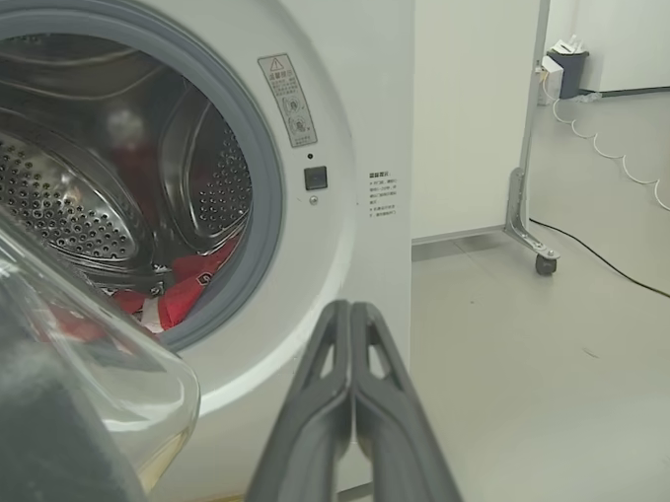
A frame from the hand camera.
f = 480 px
<question>Depth to the surface at (351, 52), please.</question>
<answer>Around 15.2 in.</answer>
<question>Is the distance from the camera to the surface at (447, 301) greater than the distance to the surface at (645, 84)?</question>
<answer>No.</answer>
<question>Could you estimate how far the surface at (561, 221) is from the camera?</question>
<answer>Around 56.2 in.</answer>
<question>How much more remote from the camera is the surface at (659, 82) than the surface at (560, 412)?</question>
<answer>Around 89.4 in.</answer>
